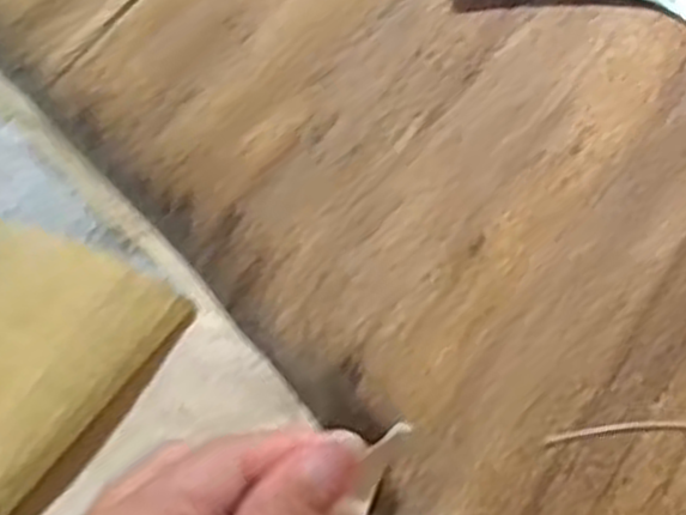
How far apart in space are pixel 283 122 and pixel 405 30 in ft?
0.187

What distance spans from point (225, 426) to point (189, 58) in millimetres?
137

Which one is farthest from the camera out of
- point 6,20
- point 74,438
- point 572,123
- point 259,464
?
point 6,20

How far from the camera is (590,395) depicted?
0.294m

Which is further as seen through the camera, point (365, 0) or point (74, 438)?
point (365, 0)

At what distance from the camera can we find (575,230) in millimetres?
311

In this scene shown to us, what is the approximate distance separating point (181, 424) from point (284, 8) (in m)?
0.153

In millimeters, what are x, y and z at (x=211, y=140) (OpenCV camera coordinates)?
(-45, -41, 339)

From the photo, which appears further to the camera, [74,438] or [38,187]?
[38,187]

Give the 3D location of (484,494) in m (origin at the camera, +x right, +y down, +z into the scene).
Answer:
(0.042, 0.070, 0.288)

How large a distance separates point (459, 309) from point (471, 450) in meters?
0.044

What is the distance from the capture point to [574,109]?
0.325m

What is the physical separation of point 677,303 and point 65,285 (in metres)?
0.189

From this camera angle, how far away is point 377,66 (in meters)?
0.341

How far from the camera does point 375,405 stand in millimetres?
301

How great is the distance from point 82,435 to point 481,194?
0.463ft

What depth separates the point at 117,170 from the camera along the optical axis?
339mm

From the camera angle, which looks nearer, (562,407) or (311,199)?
(562,407)

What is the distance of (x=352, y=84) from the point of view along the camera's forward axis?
1.115ft

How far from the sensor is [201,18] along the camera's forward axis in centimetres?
35.7

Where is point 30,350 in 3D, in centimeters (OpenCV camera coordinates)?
(-8.7, 2.5, 29.0)

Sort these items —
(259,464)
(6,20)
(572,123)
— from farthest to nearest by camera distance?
(6,20), (572,123), (259,464)

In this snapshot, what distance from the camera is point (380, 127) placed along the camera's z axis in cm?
33.3
